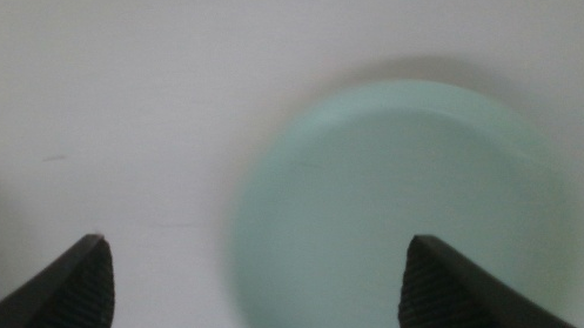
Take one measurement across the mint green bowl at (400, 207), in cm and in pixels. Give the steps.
True size ≈ 18.5 cm
Edge pixels: (234, 210), (577, 210)
Size in pixels = 577 - 234 = 343 px
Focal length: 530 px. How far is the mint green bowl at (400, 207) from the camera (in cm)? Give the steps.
Distance = focal length * true size / size in pixels = 530 * 18.5 / 343 = 28.6 cm
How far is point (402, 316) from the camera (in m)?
0.12
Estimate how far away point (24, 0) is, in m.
0.38
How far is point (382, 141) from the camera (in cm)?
30.9
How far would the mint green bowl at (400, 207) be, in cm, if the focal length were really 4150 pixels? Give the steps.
Distance = focal length * true size / size in pixels = 4150 * 18.5 / 343 = 223.8 cm
